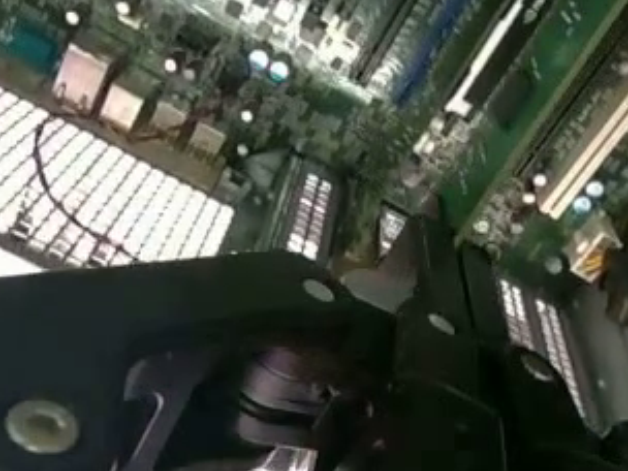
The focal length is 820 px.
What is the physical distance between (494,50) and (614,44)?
8.4cm

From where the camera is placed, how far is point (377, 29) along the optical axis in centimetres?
34.5

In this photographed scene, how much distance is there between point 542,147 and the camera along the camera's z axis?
1.150 feet

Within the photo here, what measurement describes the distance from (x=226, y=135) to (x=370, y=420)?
27.8 centimetres

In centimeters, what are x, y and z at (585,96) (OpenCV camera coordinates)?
(11.5, -5.9, 34.3)

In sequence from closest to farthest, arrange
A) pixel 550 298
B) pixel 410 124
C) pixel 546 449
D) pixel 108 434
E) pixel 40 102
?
pixel 108 434 < pixel 546 449 < pixel 40 102 < pixel 410 124 < pixel 550 298

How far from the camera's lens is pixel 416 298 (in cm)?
13.4

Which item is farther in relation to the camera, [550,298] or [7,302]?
[550,298]

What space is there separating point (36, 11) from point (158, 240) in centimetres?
12.6

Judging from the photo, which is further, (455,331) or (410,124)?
(410,124)

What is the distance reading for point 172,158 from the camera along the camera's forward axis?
1.159 ft

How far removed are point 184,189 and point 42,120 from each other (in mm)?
59

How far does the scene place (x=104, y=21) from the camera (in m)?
0.36

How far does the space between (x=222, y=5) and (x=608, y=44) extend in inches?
6.21

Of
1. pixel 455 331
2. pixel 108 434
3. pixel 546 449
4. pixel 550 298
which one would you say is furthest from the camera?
pixel 550 298

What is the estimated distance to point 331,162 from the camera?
1.230 ft

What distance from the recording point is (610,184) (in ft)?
1.19

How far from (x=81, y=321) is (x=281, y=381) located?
0.03 meters

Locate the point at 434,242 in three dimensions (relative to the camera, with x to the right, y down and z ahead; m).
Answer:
(0.023, 0.002, 0.157)

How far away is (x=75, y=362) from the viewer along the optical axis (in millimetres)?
84

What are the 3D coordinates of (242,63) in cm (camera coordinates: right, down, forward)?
(-2.9, -7.2, 35.9)

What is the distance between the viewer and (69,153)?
1.052ft

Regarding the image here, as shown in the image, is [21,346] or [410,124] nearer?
[21,346]
